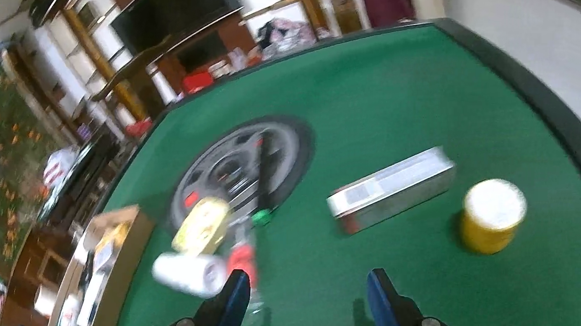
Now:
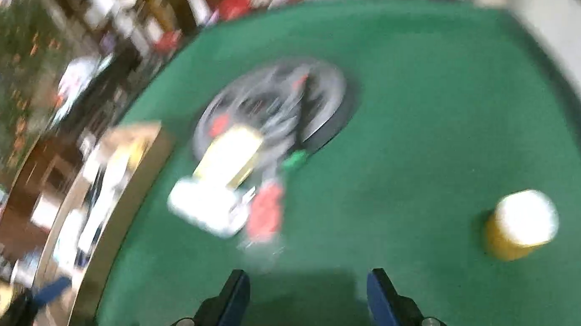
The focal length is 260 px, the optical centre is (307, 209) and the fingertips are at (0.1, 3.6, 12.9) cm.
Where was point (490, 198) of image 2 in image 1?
[459, 198]
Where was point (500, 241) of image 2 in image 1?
[475, 233]
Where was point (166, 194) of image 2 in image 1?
[150, 267]
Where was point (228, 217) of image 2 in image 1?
[206, 280]
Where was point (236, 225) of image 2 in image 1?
[217, 285]
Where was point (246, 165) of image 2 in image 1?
[219, 229]
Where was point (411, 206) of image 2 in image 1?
[381, 227]
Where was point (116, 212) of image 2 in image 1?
[108, 290]
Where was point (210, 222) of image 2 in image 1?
[191, 285]
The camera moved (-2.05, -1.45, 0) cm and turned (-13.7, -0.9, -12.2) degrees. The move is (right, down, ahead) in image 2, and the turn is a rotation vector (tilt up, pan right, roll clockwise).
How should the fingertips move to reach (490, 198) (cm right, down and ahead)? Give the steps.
Same point in image 1: (459, 198)
Lens distortion: too large to triangulate
Depth ≈ 17.6 cm
Right of the camera ≈ 15.2 cm
Down from the camera ≈ -0.9 cm
From the fingertips = (right, down, depth) - fingertips = (15.2, -0.9, 17.6) - (0.1, 3.6, 12.9) = (15.1, -4.5, 4.7) cm
If I closed now, would that point be between the fingertips? no
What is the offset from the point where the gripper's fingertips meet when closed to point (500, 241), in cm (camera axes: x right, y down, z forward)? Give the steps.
Same point in image 1: (475, 233)
Lens distortion: too large to triangulate
Depth ≈ 14.3 cm
Right of the camera ≈ 13.5 cm
Down from the camera ≈ 2.2 cm
From the fingertips = (right, down, depth) - fingertips = (13.5, 2.2, 14.3) - (0.1, 3.6, 12.9) = (13.4, -1.4, 1.4) cm
If I closed now, would that point be between the fingertips? no
